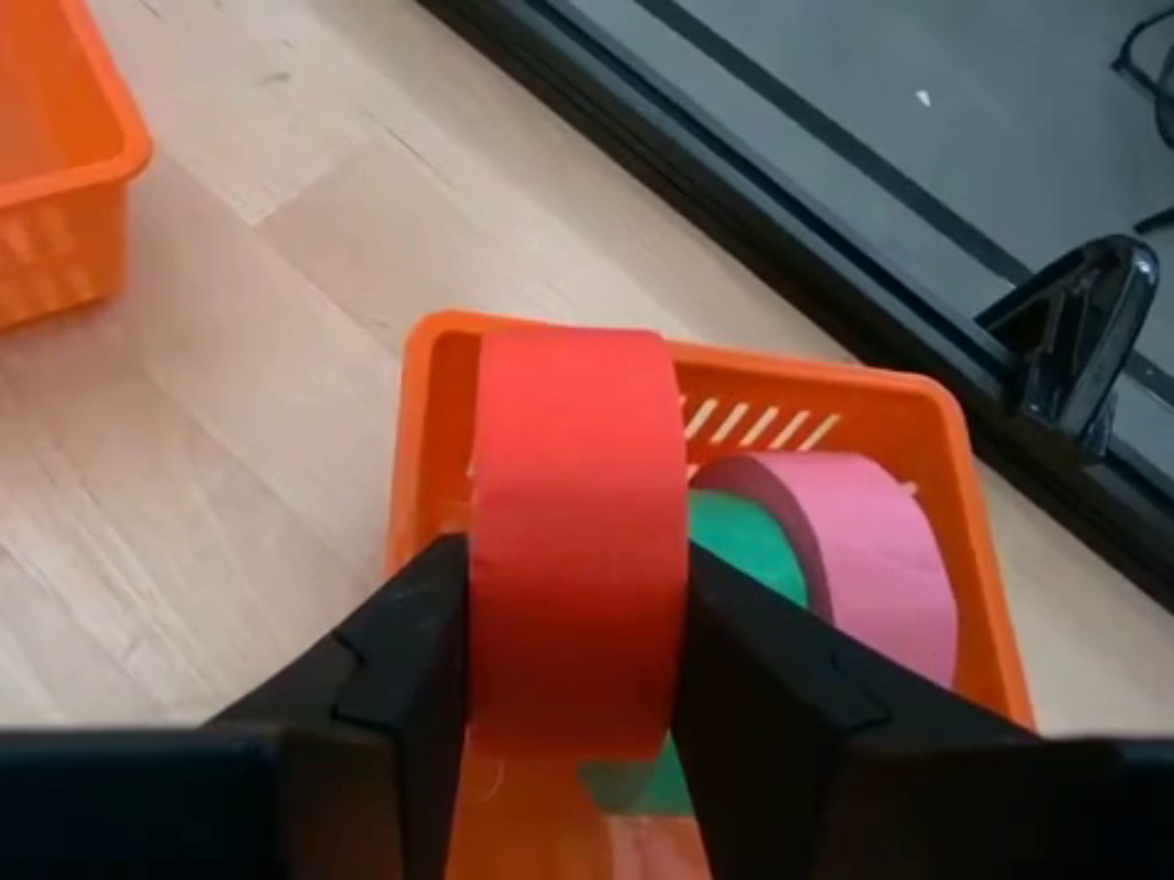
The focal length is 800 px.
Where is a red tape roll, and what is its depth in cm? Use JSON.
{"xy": [578, 443], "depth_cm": 9.1}
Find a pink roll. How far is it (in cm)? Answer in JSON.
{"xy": [854, 524], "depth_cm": 14.0}
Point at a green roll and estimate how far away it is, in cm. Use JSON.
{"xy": [637, 790], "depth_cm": 12.8}
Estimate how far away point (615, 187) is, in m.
0.242
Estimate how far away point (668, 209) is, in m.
0.243
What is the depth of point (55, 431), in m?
0.178
